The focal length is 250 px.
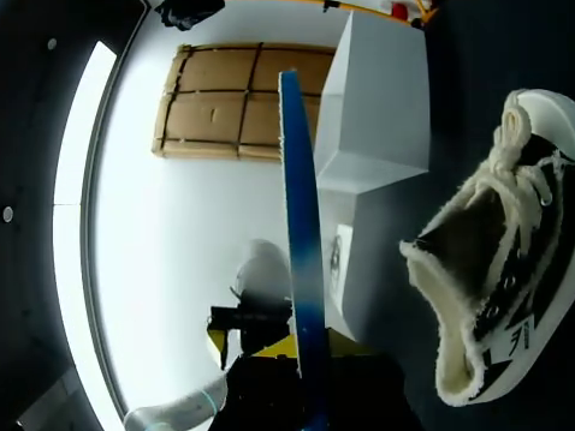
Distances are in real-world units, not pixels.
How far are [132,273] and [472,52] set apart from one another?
6.511 feet

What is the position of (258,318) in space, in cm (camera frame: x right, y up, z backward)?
(-3.7, -12.0, -28.0)

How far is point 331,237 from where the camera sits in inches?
62.39

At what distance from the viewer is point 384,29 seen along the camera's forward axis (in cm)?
32.8

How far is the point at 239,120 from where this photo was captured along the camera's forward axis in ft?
4.636

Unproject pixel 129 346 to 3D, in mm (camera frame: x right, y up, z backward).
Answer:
(-1313, -988, -1551)

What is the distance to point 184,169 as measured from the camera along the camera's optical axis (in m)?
1.527

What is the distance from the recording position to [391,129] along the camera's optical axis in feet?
1.067

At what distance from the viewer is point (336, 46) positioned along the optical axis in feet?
4.516

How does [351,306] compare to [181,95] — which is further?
[181,95]

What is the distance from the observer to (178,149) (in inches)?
55.89

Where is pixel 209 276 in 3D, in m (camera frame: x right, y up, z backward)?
(-0.504, -0.380, -1.547)

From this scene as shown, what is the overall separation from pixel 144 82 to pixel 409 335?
7.047 ft

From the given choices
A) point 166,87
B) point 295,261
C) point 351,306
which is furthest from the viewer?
point 166,87

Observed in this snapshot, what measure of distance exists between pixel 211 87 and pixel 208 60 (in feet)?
0.737

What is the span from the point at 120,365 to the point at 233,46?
261.5cm

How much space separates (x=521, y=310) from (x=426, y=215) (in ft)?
0.809

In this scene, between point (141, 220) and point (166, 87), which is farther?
point (141, 220)

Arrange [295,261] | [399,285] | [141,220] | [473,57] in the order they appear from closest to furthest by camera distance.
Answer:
[295,261] < [473,57] < [399,285] < [141,220]

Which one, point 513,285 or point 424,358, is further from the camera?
point 424,358

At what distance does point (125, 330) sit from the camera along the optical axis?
5.096ft

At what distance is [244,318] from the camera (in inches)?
11.08

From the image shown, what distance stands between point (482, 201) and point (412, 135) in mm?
246
